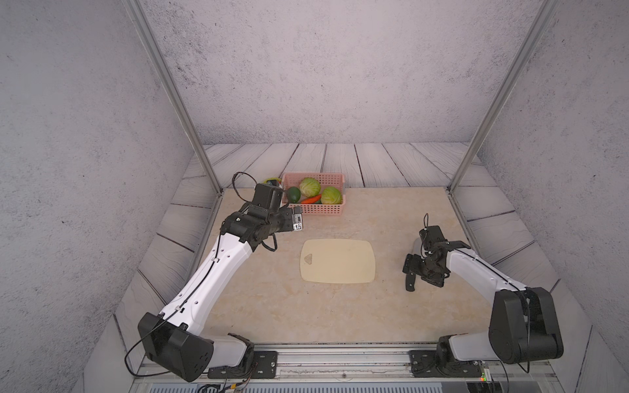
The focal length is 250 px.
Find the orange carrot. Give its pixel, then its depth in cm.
(312, 199), 117.5 cm
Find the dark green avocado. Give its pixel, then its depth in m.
(292, 193), 1.168 m
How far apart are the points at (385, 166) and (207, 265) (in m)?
0.925
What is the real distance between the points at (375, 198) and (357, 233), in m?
0.234
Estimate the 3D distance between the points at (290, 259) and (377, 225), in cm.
41.1
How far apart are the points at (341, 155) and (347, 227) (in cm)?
32.7
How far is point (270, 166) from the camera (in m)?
1.169
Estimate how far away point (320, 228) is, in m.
1.087
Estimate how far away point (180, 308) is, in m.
0.411
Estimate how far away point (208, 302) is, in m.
0.437
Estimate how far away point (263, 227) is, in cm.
53.2
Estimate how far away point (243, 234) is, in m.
0.500
